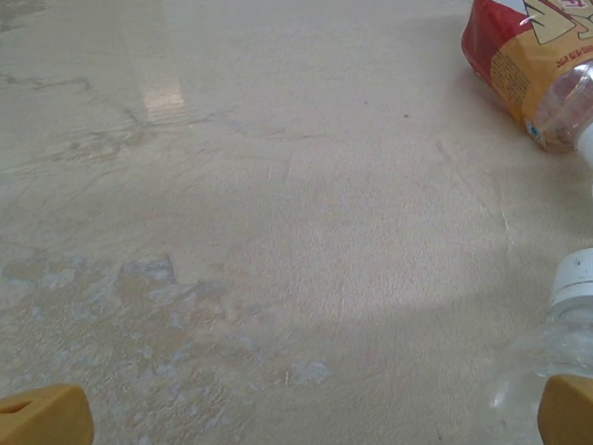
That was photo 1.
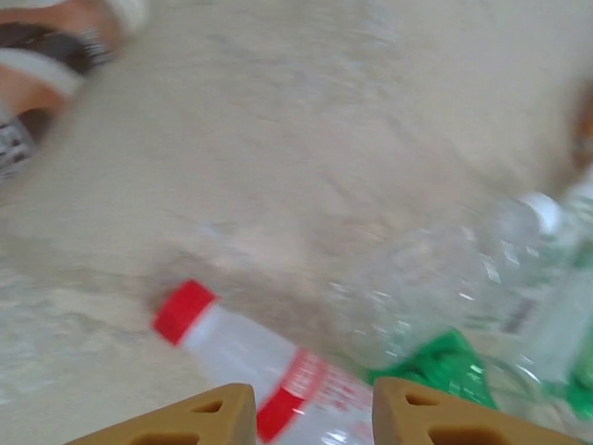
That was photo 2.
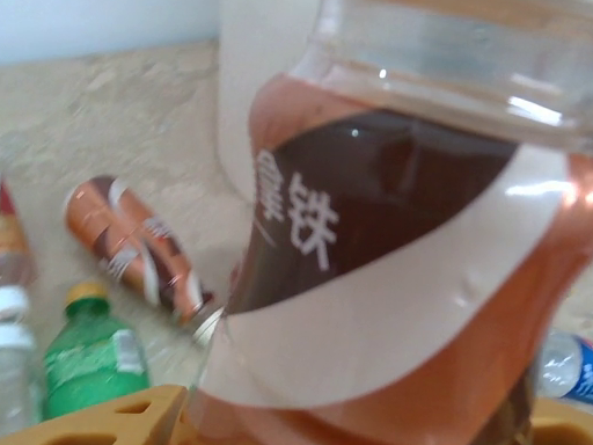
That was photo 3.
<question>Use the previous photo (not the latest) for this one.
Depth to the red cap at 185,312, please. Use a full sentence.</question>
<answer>Looking through the camera, the red cap at 185,312 is about 0.201 meters away.</answer>
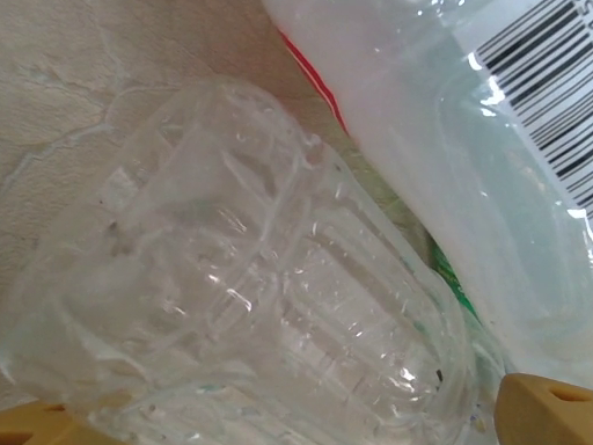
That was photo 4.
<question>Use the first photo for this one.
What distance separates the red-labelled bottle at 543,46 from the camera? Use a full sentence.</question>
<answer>Along the camera's viewing axis, the red-labelled bottle at 543,46 is 0.213 meters out.</answer>
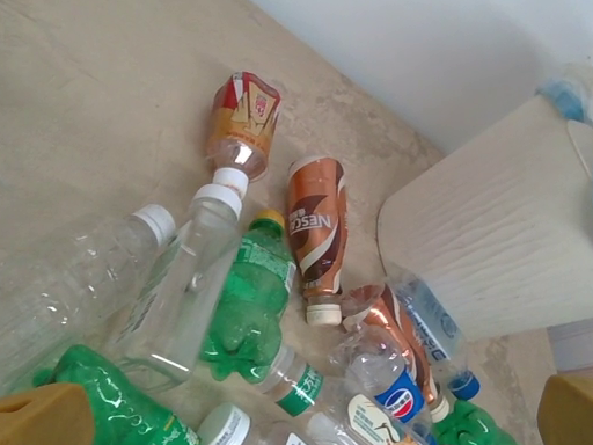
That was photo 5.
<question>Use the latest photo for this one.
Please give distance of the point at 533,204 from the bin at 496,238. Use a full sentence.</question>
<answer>The distance separating the point at 533,204 and the bin at 496,238 is roughly 0.048 meters.</answer>
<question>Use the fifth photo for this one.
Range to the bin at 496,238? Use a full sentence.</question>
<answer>The z-distance from the camera to the bin at 496,238 is 0.438 meters.</answer>
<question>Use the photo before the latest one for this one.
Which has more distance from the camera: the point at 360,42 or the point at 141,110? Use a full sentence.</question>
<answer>Seen from the camera, of the point at 141,110 and the point at 360,42 the further one is the point at 141,110.</answer>
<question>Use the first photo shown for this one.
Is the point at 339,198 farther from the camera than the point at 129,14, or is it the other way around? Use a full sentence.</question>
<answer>Between the point at 339,198 and the point at 129,14, the one lying at greater depth is the point at 129,14.</answer>
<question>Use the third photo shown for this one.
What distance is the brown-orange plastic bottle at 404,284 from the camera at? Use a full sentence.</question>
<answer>The brown-orange plastic bottle at 404,284 lies at roughly 0.055 meters from the camera.</answer>
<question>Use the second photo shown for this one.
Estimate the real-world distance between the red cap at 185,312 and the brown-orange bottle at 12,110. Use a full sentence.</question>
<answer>The real-world distance between the red cap at 185,312 and the brown-orange bottle at 12,110 is approximately 0.107 meters.</answer>
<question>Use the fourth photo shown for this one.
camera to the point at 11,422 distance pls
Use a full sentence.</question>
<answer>The distance from the camera to the point at 11,422 comes out to 0.075 meters.</answer>
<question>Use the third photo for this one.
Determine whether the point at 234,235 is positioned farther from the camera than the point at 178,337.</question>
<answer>yes</answer>
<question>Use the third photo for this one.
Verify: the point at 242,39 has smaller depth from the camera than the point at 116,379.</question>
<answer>no</answer>
